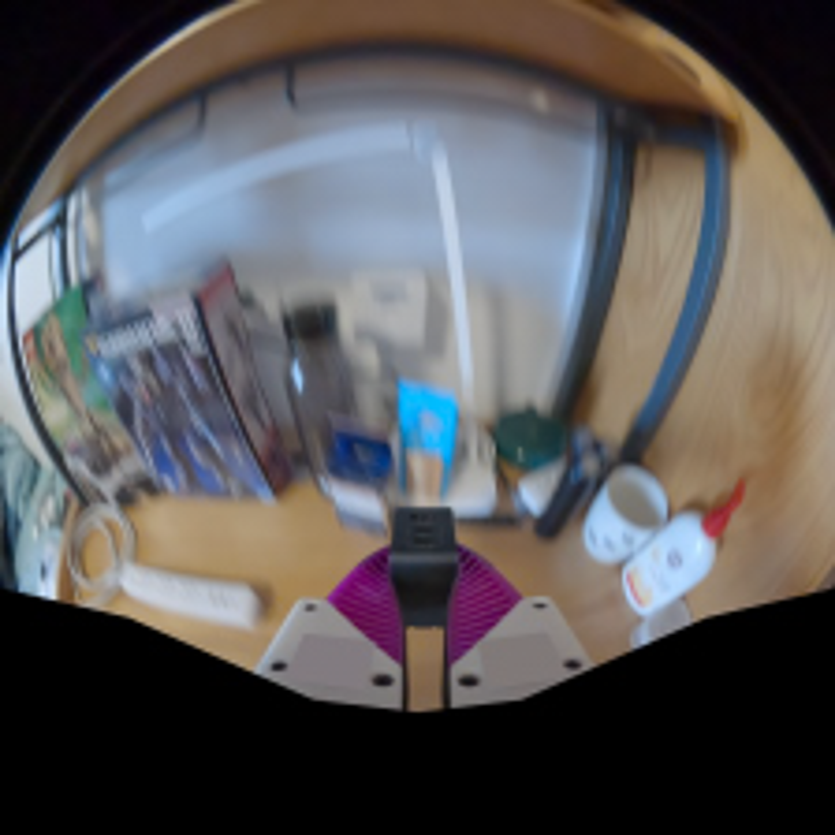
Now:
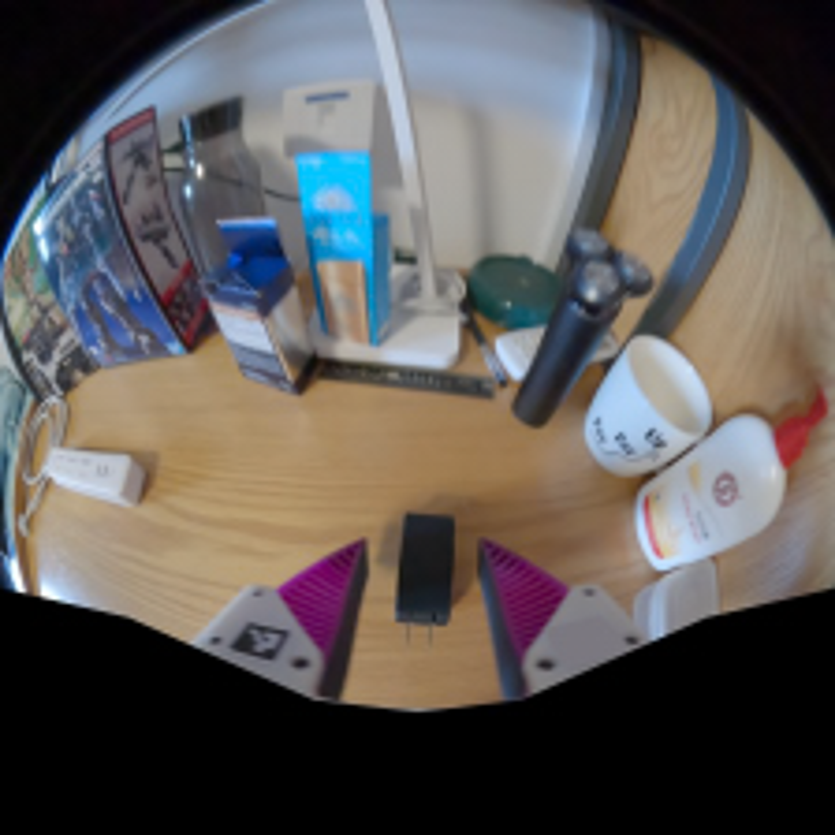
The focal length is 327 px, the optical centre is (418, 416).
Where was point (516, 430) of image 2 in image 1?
[537, 546]
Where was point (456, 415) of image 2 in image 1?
[498, 541]
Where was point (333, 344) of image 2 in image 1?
[409, 498]
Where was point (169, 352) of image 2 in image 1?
[260, 500]
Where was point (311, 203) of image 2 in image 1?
[408, 415]
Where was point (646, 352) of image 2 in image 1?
[621, 479]
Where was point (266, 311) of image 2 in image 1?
[380, 491]
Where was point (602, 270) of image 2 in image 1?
[590, 460]
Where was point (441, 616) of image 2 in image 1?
hidden
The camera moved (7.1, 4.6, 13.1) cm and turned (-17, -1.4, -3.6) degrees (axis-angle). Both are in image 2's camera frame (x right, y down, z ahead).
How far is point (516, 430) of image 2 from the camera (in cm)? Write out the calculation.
In image 1: (537, 546)
Lens distortion: too large to triangulate
Estimated depth ~ 26.6 cm
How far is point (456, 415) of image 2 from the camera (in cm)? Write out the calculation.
In image 1: (498, 541)
Lens distortion: too large to triangulate
Estimated depth ~ 27.1 cm
